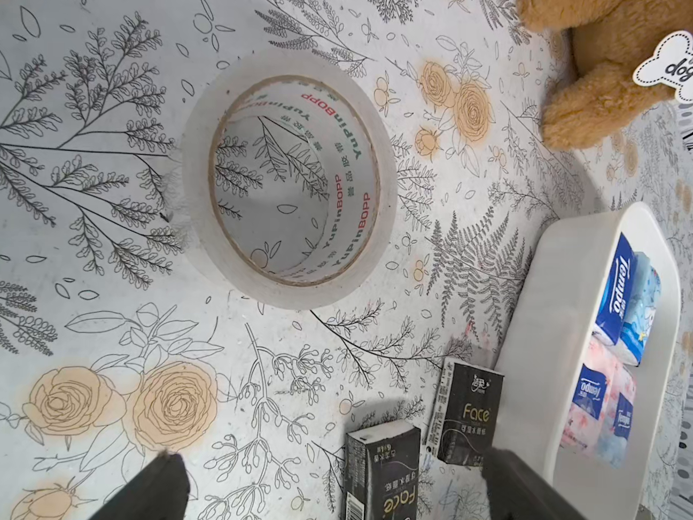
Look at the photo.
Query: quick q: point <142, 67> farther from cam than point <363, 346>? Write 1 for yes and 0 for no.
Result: 0
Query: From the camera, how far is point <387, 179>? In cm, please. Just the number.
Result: 17.3
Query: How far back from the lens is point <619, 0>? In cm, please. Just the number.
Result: 27.7
